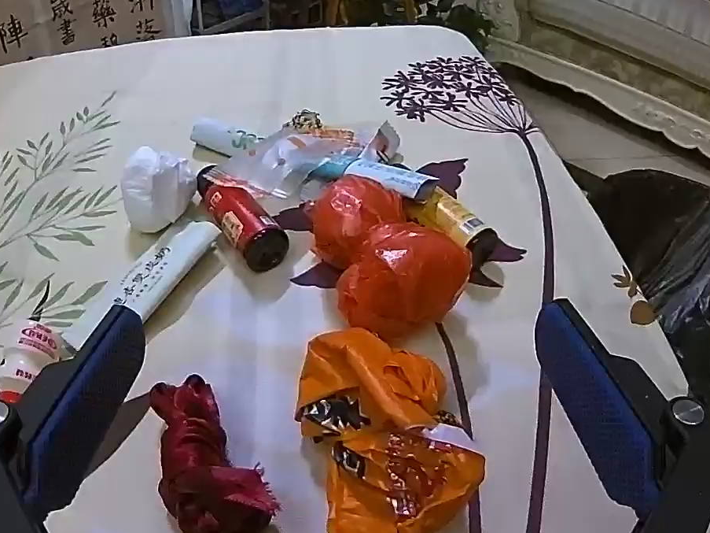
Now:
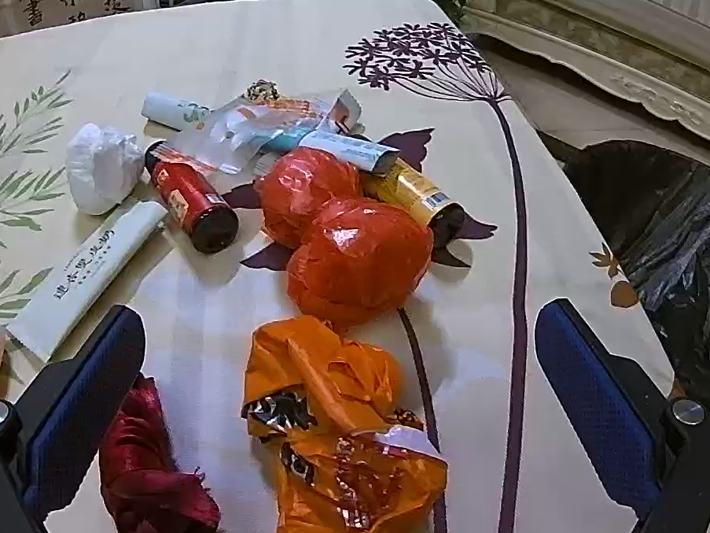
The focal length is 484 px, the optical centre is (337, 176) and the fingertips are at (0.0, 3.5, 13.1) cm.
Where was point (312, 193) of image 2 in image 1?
[362, 217]
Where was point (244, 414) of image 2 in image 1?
[298, 416]
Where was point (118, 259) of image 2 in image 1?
[174, 275]
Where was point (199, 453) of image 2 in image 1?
[254, 453]
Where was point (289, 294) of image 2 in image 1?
[340, 309]
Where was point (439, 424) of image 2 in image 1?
[473, 427]
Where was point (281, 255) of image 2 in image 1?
[330, 274]
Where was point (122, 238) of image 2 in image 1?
[177, 255]
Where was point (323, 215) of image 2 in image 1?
[372, 237]
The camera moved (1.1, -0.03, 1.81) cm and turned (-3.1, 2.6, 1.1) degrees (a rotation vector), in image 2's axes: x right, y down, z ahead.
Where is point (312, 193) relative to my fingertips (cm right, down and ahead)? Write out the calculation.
In image 1: (362, 217)
Lens distortion: small
With the camera's turn undone = (362, 217) rotated by (3.1, -2.6, -1.1) degrees = (340, 190)
Shift in x = 340 - 312 = 28 px
Pixels from centre = 340 - 337 = 3 px
Depth = (focal length × move right - pixels from centre × move ahead) / shift = (484 × 1.1 - 3 × 1.81) / 28 = (532.4 - 5.43) / 28 = 526.97 / 28 = 18.8 cm
Right of the camera = (x - centre x) × depth / focal length = (312 - 337) × 18.8 / 484 = -1.0 cm
Down from the camera = (y - centre y) × depth / focal length = (193 - 176) × 18.8 / 484 = 0.7 cm
Offset = (right, down, depth) - fingertips = (-1.0, 0.7, 18.8) - (0.0, 3.5, 13.1) = (-1.0, -2.8, 5.7) cm
Between the fingers? no
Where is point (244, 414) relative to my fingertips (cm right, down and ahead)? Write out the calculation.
In image 1: (298, 416)
Lens distortion: too large to triangulate
Depth ≈ 13.9 cm
Right of the camera ≈ -3.0 cm
Down from the camera ≈ 7.6 cm
Offset = (right, down, depth) - fingertips = (-3.0, 7.6, 13.9) - (0.0, 3.5, 13.1) = (-3.0, 4.1, 0.8) cm
Between the fingers? no
